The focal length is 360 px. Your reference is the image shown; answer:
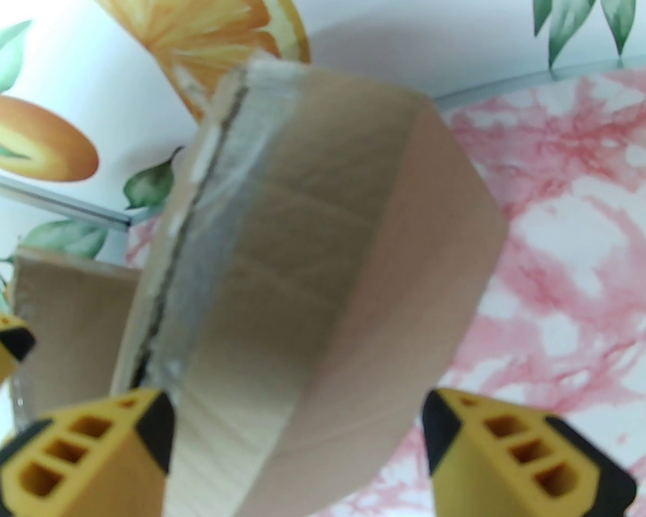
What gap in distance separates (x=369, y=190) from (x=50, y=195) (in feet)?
2.243

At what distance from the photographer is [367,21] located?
213 mm

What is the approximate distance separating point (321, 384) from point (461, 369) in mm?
158

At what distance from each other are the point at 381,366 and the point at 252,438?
0.060m

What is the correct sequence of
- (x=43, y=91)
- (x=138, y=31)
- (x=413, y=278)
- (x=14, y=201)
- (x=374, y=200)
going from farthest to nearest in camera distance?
(x=14, y=201) > (x=43, y=91) > (x=138, y=31) > (x=413, y=278) > (x=374, y=200)

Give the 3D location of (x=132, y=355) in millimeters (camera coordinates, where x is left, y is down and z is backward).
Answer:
(85, 45, -142)

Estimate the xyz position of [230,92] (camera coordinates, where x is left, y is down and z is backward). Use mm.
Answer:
(36, -65, -127)

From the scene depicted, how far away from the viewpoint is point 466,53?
23.2 centimetres

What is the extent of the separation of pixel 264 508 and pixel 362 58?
0.307 meters

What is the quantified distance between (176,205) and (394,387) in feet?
0.433

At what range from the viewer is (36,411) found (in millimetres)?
223

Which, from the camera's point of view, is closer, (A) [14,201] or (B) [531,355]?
(B) [531,355]

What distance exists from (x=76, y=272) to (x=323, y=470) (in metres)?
0.286

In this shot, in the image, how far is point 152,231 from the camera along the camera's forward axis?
54.9cm

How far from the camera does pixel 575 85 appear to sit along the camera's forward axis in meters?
0.198

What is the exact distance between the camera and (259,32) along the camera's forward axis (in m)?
0.225

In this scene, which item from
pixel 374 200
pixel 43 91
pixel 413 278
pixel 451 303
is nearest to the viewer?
pixel 374 200

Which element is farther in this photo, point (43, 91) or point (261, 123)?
point (43, 91)

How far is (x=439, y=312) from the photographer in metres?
0.171

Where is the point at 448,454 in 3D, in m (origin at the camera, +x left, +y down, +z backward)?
(-0.033, 0.051, -0.077)

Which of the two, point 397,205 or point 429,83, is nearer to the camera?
point 397,205

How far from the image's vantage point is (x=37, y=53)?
19.6 centimetres

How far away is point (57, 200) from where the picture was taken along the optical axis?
1.764ft
